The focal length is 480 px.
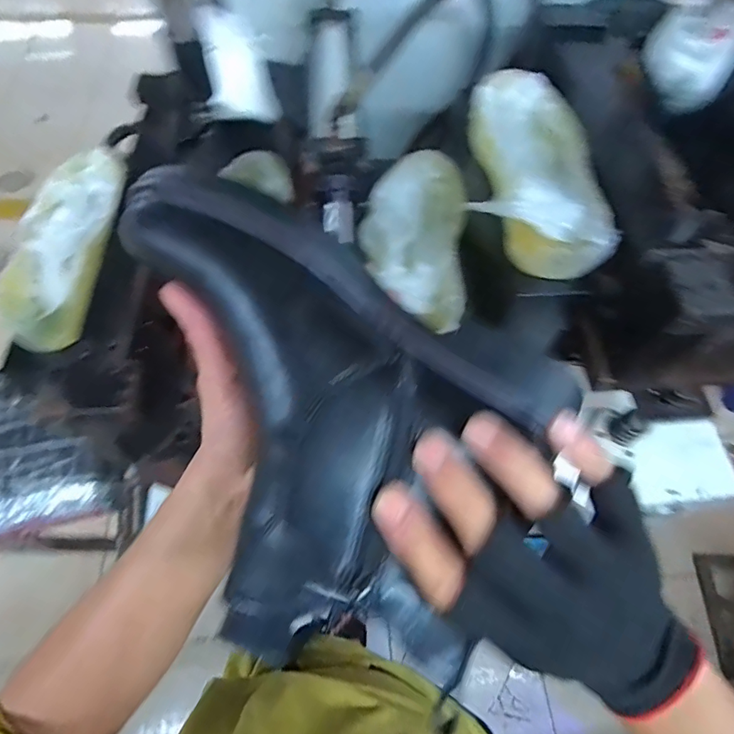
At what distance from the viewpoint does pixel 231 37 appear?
1.633 ft

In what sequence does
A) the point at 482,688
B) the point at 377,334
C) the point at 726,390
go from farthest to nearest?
the point at 726,390 → the point at 482,688 → the point at 377,334

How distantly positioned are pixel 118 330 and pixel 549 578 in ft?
1.459

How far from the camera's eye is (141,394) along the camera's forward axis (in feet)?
1.462

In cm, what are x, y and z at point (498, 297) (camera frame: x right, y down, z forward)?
(16.1, -8.5, 57.1)

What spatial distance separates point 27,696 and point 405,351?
0.332 metres

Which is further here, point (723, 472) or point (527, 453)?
point (723, 472)

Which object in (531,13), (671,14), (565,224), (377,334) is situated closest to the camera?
(377,334)

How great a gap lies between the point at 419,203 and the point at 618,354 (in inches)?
12.63

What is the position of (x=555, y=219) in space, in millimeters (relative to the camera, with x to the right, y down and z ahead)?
(195, -153, 479)

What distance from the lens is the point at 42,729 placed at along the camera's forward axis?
31.3 cm

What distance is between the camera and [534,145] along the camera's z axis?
0.554m

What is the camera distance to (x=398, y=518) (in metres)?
0.202

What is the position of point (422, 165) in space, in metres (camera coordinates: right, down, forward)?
(0.079, -0.283, 0.657)

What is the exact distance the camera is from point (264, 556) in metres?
0.204

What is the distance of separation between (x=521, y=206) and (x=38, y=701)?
0.556m

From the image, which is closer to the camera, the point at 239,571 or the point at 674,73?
the point at 239,571

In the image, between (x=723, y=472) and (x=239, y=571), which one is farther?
(x=723, y=472)

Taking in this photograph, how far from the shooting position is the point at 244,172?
0.695 m

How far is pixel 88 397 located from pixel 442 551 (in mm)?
377

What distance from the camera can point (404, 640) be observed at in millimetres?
201

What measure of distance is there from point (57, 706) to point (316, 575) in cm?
24.4

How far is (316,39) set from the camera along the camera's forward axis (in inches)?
24.96
